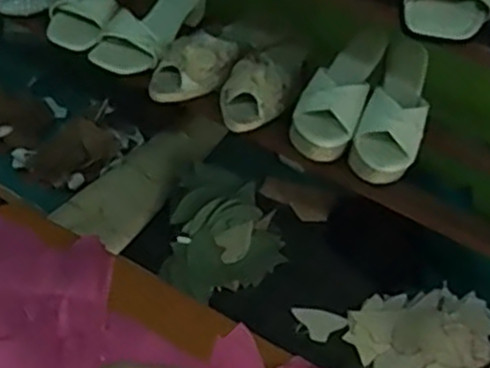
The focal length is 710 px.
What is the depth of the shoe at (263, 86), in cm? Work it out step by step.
Edge pixels: (289, 40), (234, 132)
Real size across the line of sight: about 15.4 cm
Size in pixels = sqrt((289 - 234)^2 + (132 - 40)^2) = 107 px
Distance from the camera = focal length * real size / size in pixels = 710 * 15.4 / 107 = 102.2 cm
